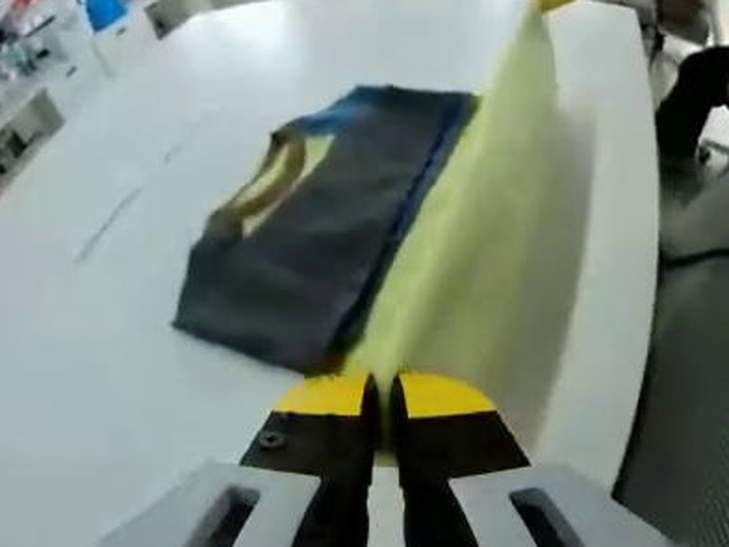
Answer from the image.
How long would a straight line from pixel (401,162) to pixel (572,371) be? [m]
0.235
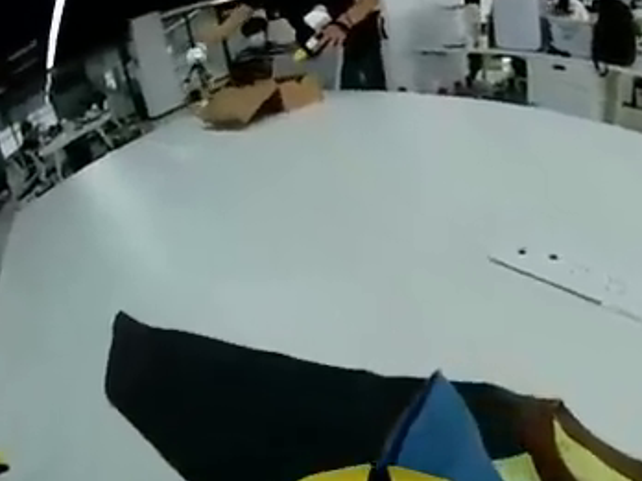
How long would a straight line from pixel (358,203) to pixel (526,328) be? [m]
0.293
